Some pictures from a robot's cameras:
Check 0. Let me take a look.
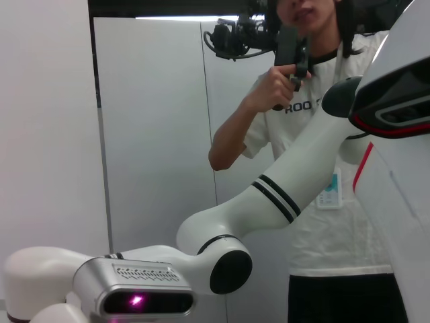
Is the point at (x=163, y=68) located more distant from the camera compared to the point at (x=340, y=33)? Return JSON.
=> {"estimate": true}
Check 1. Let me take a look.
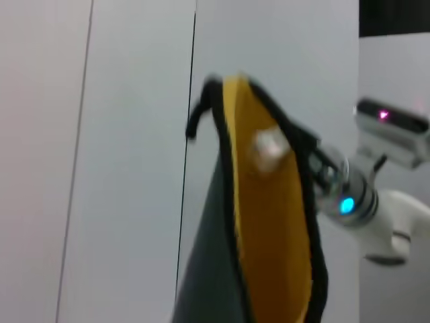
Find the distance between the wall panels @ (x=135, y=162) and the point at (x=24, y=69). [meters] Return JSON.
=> {"estimate_m": 0.29}
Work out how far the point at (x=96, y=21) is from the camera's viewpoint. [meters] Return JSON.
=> {"estimate_m": 0.64}
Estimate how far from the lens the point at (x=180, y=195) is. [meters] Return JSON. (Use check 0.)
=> {"estimate_m": 1.50}
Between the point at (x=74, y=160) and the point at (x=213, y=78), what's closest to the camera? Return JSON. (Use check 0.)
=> {"estimate": "point at (x=74, y=160)"}
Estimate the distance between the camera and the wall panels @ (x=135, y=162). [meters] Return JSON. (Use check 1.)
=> {"estimate_m": 0.76}
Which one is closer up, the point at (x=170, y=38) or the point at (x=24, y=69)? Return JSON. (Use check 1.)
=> {"estimate": "point at (x=24, y=69)"}
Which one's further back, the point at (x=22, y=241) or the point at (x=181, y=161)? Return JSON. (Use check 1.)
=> {"estimate": "point at (x=181, y=161)"}
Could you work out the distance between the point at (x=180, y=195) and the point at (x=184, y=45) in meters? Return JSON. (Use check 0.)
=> {"estimate_m": 0.56}
